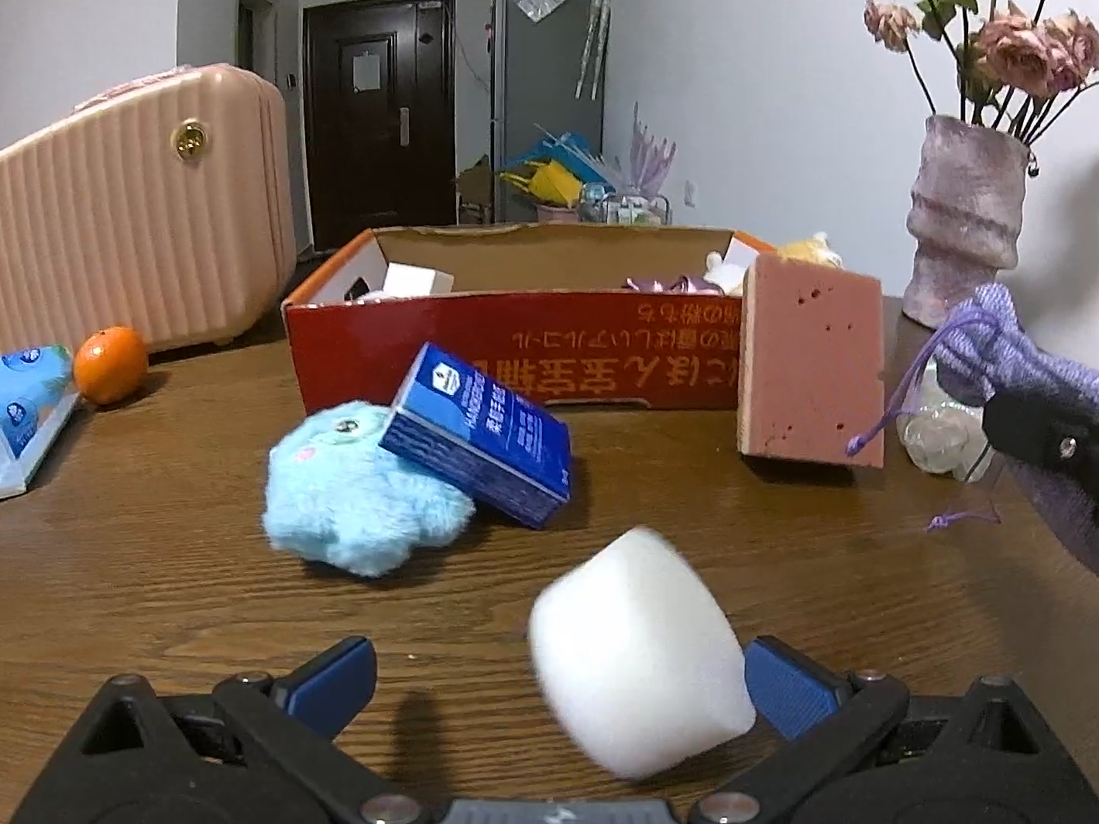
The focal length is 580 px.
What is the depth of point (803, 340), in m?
0.253
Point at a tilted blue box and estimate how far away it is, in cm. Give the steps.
Pixel: (481, 436)
Edge pixels: (398, 391), (571, 489)
Size in pixels = √((571 - 398)² + (489 - 391)²) = 199 px
Real size ≈ 7.6 cm
Distance from the camera = focal length × real size / size in pixels = 580 × 7.6 / 199 = 22.2 cm
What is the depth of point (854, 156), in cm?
88.0
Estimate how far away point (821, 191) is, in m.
1.018
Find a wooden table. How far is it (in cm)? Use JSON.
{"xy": [140, 587], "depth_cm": 19.6}
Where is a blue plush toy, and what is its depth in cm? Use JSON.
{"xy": [349, 498], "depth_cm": 19.8}
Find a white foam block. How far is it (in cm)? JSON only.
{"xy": [637, 653], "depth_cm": 12.1}
